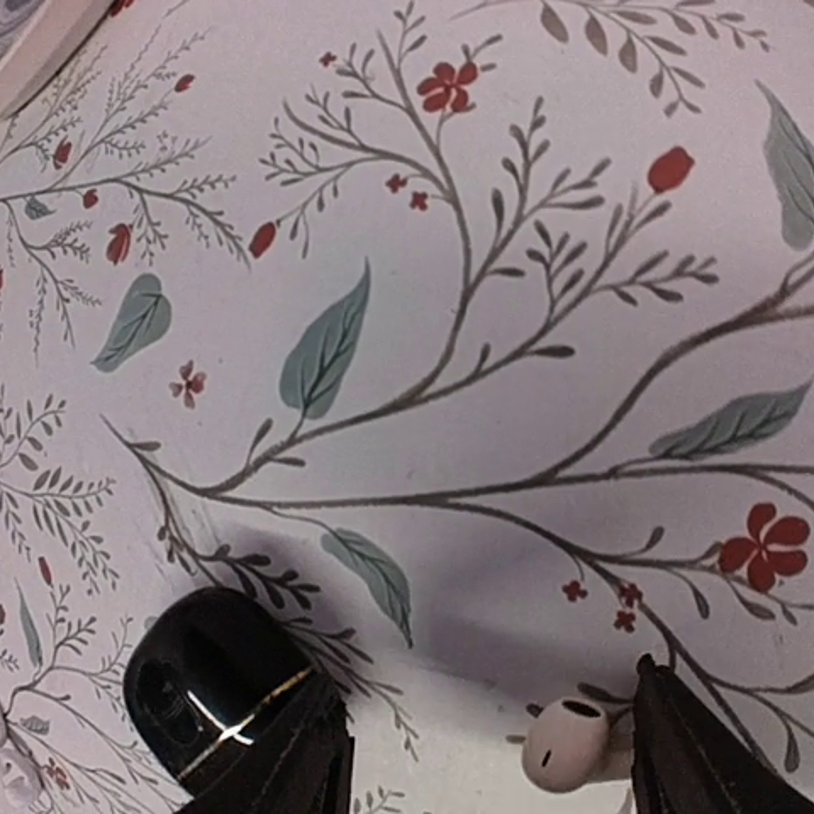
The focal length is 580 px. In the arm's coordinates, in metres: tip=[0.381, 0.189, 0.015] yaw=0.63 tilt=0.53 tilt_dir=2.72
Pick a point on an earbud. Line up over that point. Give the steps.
Earbud: at (568, 753)
Going straight down, the gripper lands at: (502, 678)
Offset right in the image ≈ 0.015 m
Offset up in the image ≈ -0.011 m
Image right, in the arm's axes = (cos(yaw), sin(yaw)) = (cos(0.63), sin(0.63)) = (0.808, 0.589)
Image up, in the arm's axes = (-sin(yaw), cos(yaw)) = (-0.589, 0.808)
Move = offset right × image right + offset up × image up = 0.015 × (0.808, 0.589) + (-0.011) × (-0.589, 0.808) = (0.019, 0.000) m
Target = tip + move = (0.381, 0.189) + (0.019, 0.000) = (0.400, 0.189) m
Length of the move = √(0.019² + 0.000²) = 0.019 m
Already lined up (within 0.02 m)? 0.019 < 0.02, so yes
